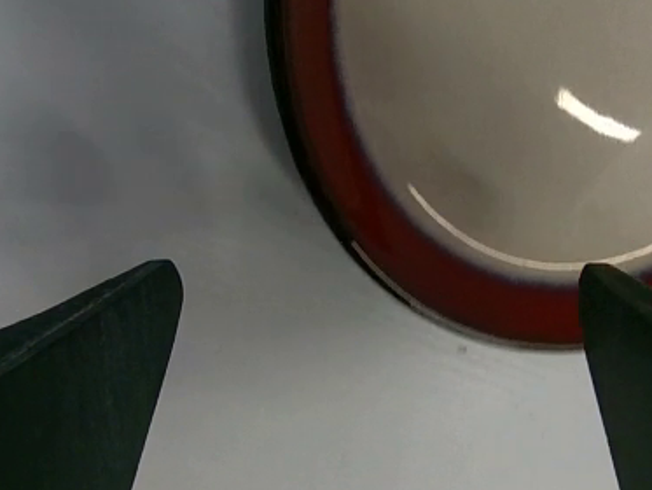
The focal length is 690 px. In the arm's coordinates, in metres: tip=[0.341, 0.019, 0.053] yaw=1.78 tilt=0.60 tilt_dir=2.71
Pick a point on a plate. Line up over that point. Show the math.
Plate: at (623, 16)
Going straight down, the gripper lands at: (355, 245)
Gap right in the image ~ 0.082 m
Gap up in the image ~ 0.046 m
Image right, in the arm's axes = (cos(yaw), sin(yaw)) = (cos(1.78), sin(1.78)) = (-0.208, 0.978)
Image up, in the arm's axes = (-sin(yaw), cos(yaw)) = (-0.978, -0.208)
Move = gap right * image right + gap up * image up = 0.082 * (-0.208, 0.978) + 0.046 * (-0.978, -0.208) = (-0.062, 0.071) m
Target = tip + move = (0.341, 0.019) + (-0.062, 0.071) = (0.279, 0.090) m
Distance to move = sqrt((-0.062)**2 + 0.071**2) = 0.094 m
Lined up before the move (within 0.02 m)? 0.094 >= 0.02, so no
